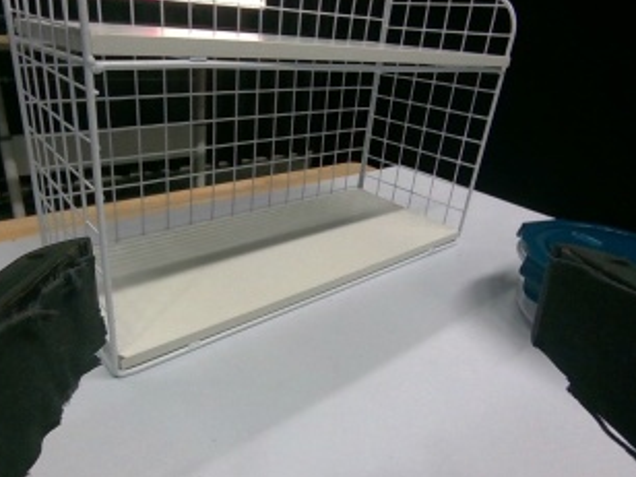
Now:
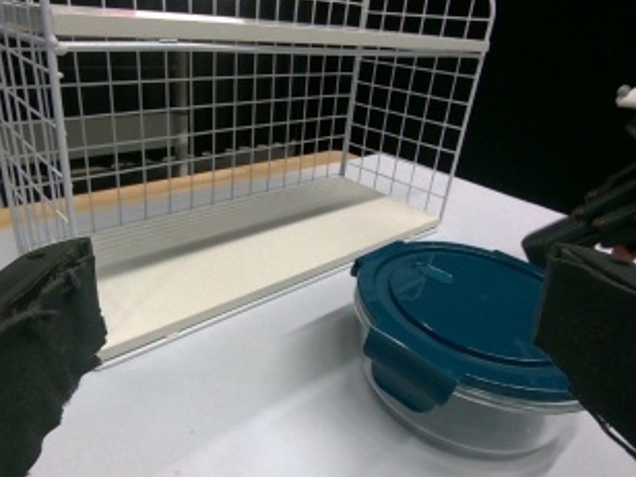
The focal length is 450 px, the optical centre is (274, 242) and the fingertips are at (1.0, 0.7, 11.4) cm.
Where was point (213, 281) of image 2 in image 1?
[234, 292]
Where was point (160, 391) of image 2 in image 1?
[181, 399]
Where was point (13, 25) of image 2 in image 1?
[50, 44]
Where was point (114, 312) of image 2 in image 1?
[137, 321]
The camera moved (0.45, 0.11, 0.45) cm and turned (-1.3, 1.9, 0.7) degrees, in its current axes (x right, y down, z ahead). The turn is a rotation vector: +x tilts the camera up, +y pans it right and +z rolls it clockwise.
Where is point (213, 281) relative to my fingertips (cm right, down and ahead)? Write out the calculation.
In image 1: (234, 292)
Lens distortion: small
With the camera's turn undone = (234, 292) rotated by (1.3, -1.9, -0.7) degrees = (220, 282)
Shift in x = 220 - 213 = 7 px, too small to triangulate
Estimated depth: about 35.7 cm
Right of the camera = (x - centre x) * depth / focal length = (213 - 274) * 35.7 / 450 = -4.8 cm
Down from the camera = (y - centre y) * depth / focal length = (281 - 242) * 35.7 / 450 = 3.1 cm
From the fingertips = (right, down, depth) - fingertips = (-4.8, 3.1, 35.7) - (1.0, 0.7, 11.4) = (-5.8, 2.4, 24.3) cm
Between the fingers? no
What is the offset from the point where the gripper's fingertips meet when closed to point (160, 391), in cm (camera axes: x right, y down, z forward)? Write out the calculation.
In image 1: (181, 399)
Lens distortion: small
With the camera's turn undone = (181, 399) rotated by (1.3, -1.9, -0.7) degrees = (168, 390)
Shift in x = 168 - 160 = 8 px, too small to triangulate
Estimated depth: about 27.1 cm
Right of the camera = (x - centre x) * depth / focal length = (160 - 274) * 27.1 / 450 = -6.9 cm
Down from the camera = (y - centre y) * depth / focal length = (391 - 242) * 27.1 / 450 = 9.0 cm
From the fingertips = (right, down, depth) - fingertips = (-6.9, 9.0, 27.1) - (1.0, 0.7, 11.4) = (-7.9, 8.3, 15.7) cm
Between the fingers? no
